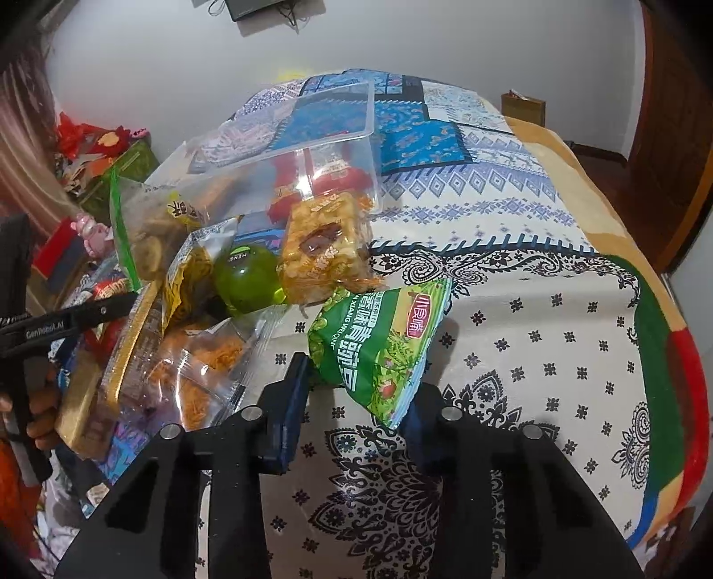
Q: The surface at (300, 117) — depth (mm)? Just the number.
A: 369
Q: How far is the surface at (373, 66) from me, looking through this camera (mm)? Just the number.
A: 958
Q: So how far is the surface at (540, 490) from the green snack bag at (379, 348) (mm)? Just the number.
A: 72
Q: If I'm looking through this camera, how far away is the green snack bag at (379, 348) (mm)? Just the number.
A: 98
Q: What's nearer the camera in this picture, the surface at (321, 87) or the surface at (416, 109)?
A: surface at (416, 109)
